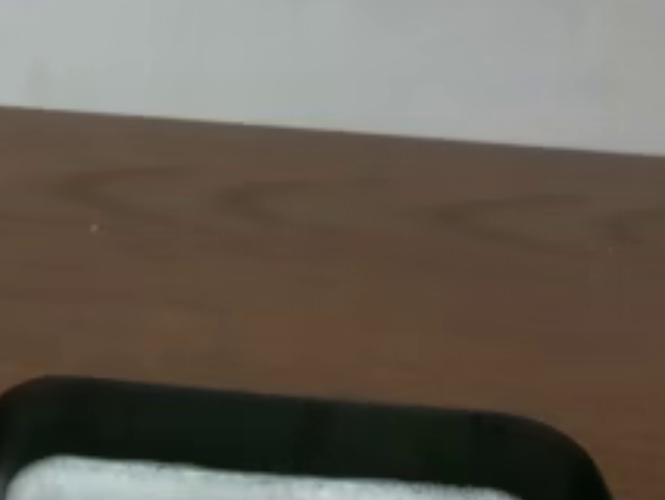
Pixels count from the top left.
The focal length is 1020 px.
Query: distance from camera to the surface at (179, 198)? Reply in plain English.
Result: Roughly 20.0 inches from the viewpoint.
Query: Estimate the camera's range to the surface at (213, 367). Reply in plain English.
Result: Looks like 15.5 inches.
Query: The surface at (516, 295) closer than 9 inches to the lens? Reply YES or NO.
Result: NO
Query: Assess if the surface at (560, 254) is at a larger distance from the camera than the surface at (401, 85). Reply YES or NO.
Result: NO
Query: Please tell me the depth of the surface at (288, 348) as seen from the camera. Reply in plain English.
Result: That's 16.3 inches.
